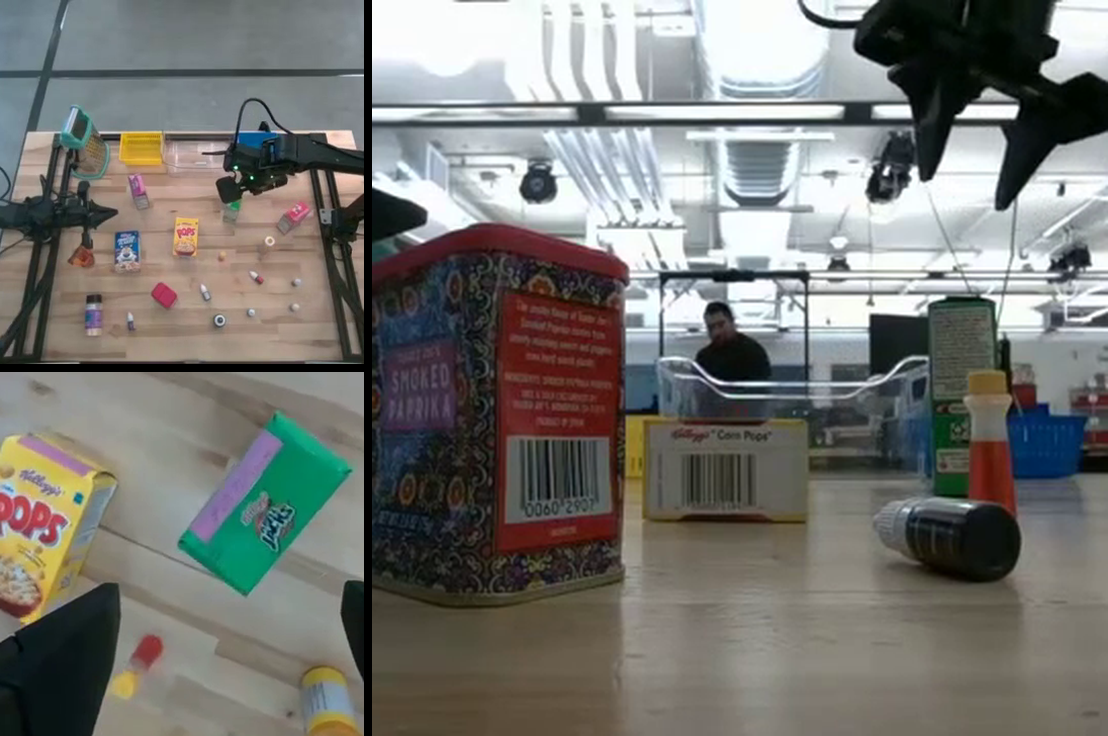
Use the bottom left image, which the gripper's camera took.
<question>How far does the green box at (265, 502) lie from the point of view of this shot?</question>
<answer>17.4 centimeters</answer>
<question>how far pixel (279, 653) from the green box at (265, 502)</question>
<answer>17.9 centimeters</answer>
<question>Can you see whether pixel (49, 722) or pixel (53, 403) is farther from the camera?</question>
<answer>Pixel (53, 403)</answer>
